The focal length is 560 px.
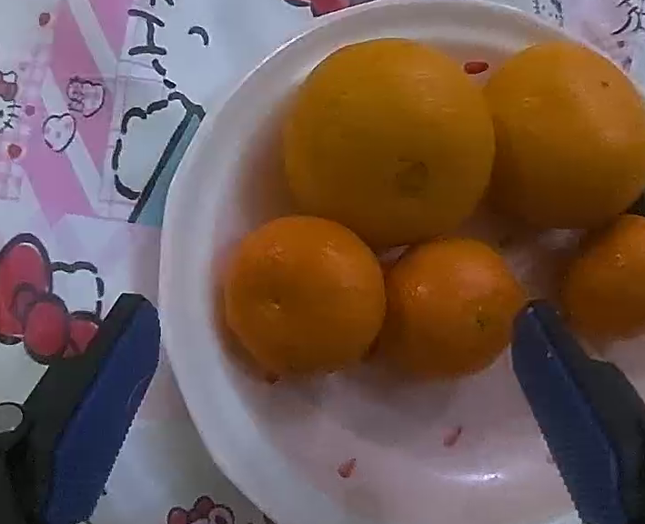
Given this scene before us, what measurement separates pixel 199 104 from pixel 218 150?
26mm

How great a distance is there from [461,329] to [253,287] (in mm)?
57

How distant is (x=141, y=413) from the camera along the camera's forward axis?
0.16m

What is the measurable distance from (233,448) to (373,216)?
0.241ft

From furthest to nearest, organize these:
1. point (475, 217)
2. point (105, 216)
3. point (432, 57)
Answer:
1. point (475, 217)
2. point (105, 216)
3. point (432, 57)

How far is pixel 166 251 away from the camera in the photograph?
152 millimetres

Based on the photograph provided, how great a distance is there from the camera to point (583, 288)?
0.17m

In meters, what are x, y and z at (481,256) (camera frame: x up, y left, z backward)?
(0.001, -0.045, -0.155)

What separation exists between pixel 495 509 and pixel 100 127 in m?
0.17

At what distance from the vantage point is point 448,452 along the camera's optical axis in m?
0.17

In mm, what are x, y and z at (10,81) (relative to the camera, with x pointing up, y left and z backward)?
(55, 103, -157)

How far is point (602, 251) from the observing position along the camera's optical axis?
6.43 inches

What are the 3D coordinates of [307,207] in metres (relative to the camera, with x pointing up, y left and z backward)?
(0.015, 0.004, -0.158)

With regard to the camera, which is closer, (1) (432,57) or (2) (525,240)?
(1) (432,57)

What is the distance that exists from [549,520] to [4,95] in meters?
0.22

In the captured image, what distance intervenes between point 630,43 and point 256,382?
0.672 feet

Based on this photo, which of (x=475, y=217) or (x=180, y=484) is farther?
(x=475, y=217)

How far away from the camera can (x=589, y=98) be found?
0.499ft

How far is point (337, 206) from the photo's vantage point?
0.496 ft

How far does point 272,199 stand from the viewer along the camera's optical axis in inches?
6.85

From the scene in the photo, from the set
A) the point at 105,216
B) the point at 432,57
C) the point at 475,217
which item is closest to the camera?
the point at 432,57

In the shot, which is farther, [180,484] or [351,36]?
[351,36]

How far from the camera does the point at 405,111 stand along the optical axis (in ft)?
0.46
